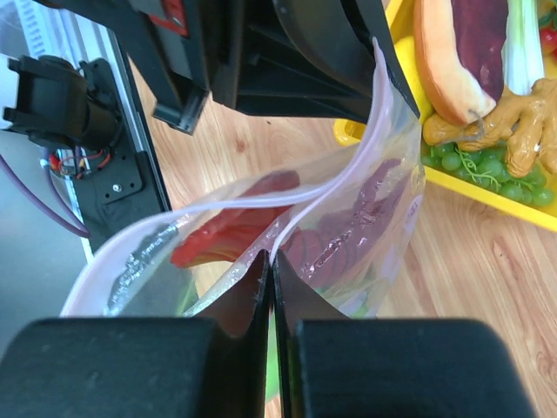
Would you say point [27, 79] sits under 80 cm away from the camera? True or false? True.
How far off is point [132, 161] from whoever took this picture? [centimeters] 45.3 cm.
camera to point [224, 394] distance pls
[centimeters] 4.0 cm.
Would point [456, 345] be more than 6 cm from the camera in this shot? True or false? False.
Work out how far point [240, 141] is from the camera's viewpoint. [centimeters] 43.4 cm.
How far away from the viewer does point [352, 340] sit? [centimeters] 3.3 cm.
